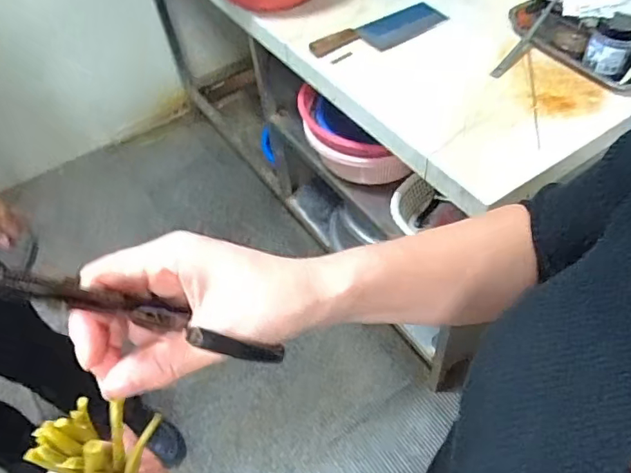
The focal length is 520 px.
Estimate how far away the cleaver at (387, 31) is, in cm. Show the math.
Edge pixels: (316, 57), (441, 13)
True span ≈ 26.6 cm
Span in pixels = √((441 − 316)² + (57 − 13)²) = 133 px
Depth = focal length × true span / span in pixels = 520 × 26.6 / 133 = 104.0 cm
